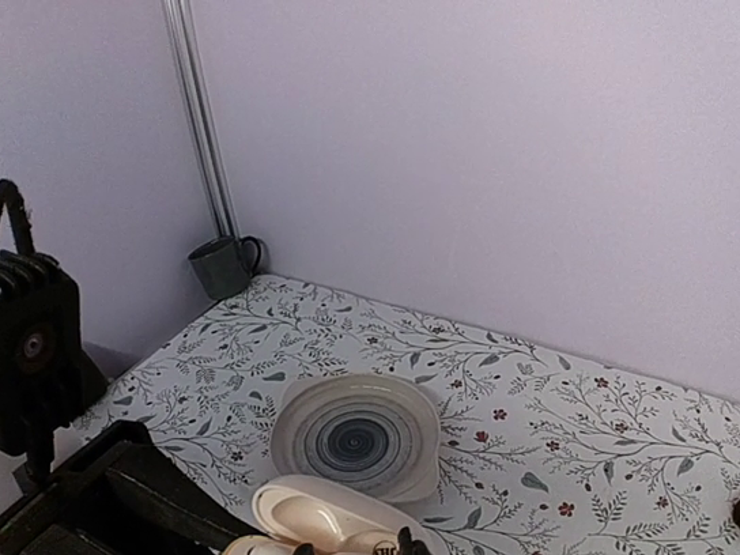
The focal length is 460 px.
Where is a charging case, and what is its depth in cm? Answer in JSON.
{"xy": [297, 509], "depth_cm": 11.4}
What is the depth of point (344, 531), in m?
0.11
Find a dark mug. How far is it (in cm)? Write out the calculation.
Location: (222, 265)
Edge pixels: (199, 280), (261, 249)
Apparent span = √((261 − 199)² + (280 − 249)²) = 69 px
True span ≈ 12.4 cm
Distance = focal length × true span / apparent span = 460 × 12.4 / 69 = 82.7 cm
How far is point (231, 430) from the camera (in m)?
0.54
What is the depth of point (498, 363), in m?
0.58
